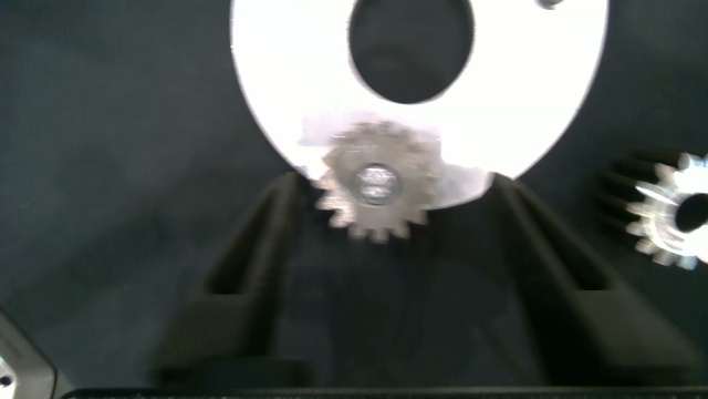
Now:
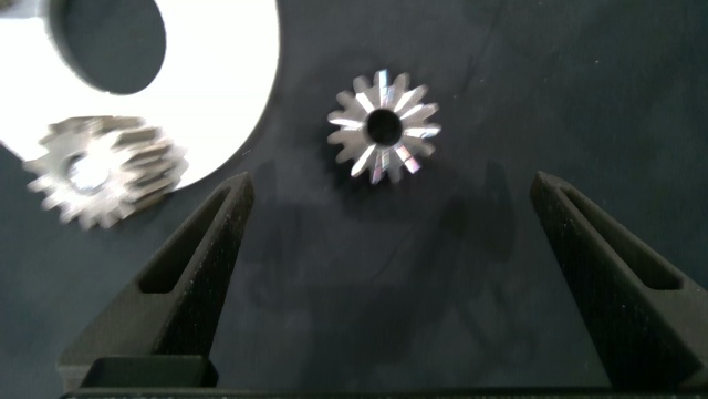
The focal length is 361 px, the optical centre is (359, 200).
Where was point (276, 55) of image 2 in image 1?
[575, 103]
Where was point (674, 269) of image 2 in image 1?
on the gripper
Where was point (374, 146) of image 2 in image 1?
[673, 229]
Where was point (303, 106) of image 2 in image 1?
[572, 159]
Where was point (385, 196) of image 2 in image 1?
[619, 269]
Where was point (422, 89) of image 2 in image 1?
out of view
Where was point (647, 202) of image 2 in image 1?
out of view
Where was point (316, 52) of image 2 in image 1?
[609, 108]
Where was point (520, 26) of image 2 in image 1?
out of view
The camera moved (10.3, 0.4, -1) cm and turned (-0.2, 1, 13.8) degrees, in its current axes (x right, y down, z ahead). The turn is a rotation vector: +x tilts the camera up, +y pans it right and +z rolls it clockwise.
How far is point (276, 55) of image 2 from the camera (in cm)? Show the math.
Match in image 1: (575, 103)
Lens distortion: small
Without the rotation = (575, 103) rotated by (0.2, -1, -13.8) degrees = (538, 55)
Disparity in x = 538 - 276 = 262 px
Pixels from centre = 538 - 359 = 179 px
Depth = (focal length * move right - pixels from centre * move ahead) / disparity = (361 * 10.3 - 179 * (-1)) / 262 = (3718.3 - (-179)) / 262 = 3897.3 / 262 = 14.9 cm
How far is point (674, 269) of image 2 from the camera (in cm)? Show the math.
Match in image 1: it moves with the camera, so can't triangulate
Depth by eye: about 8.2 cm
